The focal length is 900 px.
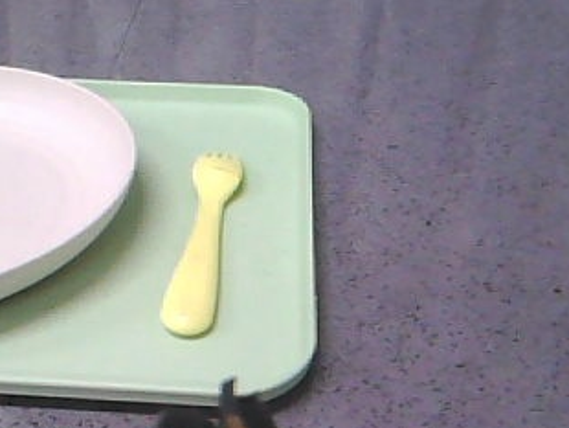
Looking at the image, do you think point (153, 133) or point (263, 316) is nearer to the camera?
point (263, 316)

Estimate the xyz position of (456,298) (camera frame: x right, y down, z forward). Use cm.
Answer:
(7.4, 3.7, 40.3)

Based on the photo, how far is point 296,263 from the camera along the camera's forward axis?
1.363 ft

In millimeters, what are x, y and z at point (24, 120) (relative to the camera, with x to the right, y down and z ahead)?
(-147, -53, 503)

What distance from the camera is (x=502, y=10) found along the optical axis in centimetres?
71.6

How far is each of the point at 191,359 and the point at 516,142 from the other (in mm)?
259

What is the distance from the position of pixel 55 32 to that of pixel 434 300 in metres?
0.388

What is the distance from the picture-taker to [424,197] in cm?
47.4

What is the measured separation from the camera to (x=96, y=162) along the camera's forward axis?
0.461 metres

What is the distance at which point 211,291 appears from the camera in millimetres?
386

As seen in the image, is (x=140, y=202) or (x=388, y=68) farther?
(x=388, y=68)

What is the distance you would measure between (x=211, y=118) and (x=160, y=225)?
11.8cm

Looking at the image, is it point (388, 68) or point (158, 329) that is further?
point (388, 68)

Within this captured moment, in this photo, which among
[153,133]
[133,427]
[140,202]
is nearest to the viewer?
[133,427]

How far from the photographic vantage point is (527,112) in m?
0.562

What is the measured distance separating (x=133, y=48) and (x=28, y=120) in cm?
15.1

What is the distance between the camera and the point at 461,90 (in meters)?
0.588

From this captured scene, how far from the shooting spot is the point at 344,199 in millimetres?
471

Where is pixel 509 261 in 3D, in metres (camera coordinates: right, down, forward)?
(0.103, 0.022, 0.429)

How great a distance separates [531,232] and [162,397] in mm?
212

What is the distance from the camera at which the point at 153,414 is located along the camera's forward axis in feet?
1.097

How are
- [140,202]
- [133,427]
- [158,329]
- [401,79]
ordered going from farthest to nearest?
1. [401,79]
2. [140,202]
3. [158,329]
4. [133,427]

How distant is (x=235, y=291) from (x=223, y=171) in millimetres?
89
